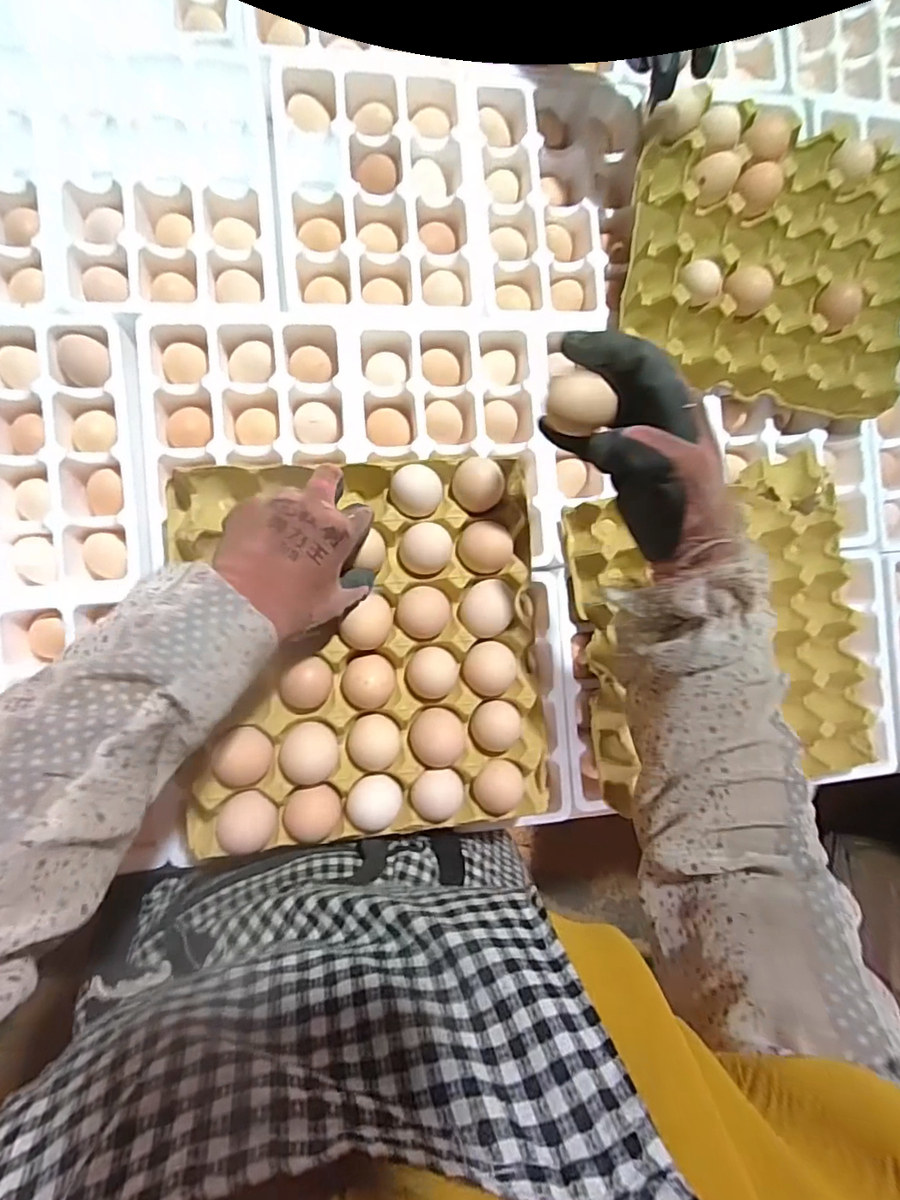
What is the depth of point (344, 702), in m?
0.411
